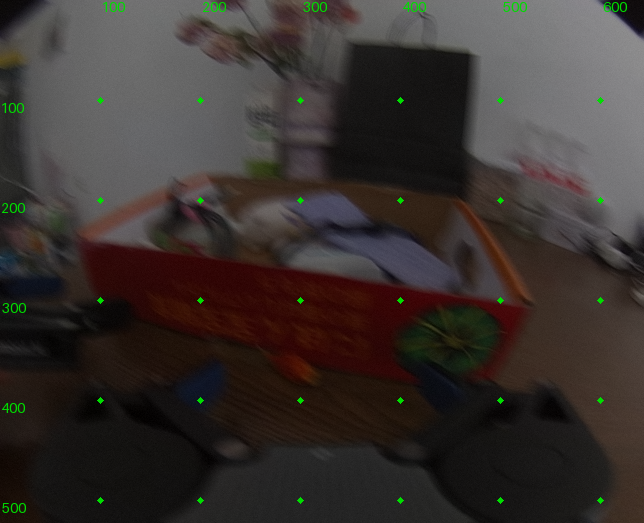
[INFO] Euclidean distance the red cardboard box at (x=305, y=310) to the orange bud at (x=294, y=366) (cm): 4
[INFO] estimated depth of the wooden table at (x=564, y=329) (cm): 23
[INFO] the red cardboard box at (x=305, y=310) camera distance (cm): 16
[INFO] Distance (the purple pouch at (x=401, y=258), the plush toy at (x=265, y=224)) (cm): 15
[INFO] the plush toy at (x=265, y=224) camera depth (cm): 31
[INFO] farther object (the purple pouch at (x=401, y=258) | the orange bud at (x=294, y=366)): purple pouch
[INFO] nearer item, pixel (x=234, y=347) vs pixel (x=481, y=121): pixel (x=234, y=347)
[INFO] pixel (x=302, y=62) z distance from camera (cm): 46
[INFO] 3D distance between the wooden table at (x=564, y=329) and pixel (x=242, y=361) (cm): 30
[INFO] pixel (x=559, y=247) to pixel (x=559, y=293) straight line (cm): 24
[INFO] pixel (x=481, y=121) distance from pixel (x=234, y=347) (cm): 65
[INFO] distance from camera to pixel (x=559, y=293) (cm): 29
